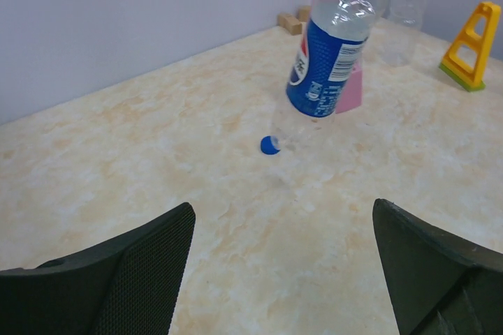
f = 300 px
<question>Could you tell me the width of the label at pixel 327,56, in cm?</question>
<answer>4.5 centimetres</answer>
<question>between the blue cap and the label at pixel 327,56 which is further from camera</question>
<answer>the blue cap</answer>
<question>Range to the bottle at pixel 341,21, in cm?</question>
<answer>21.2 centimetres</answer>
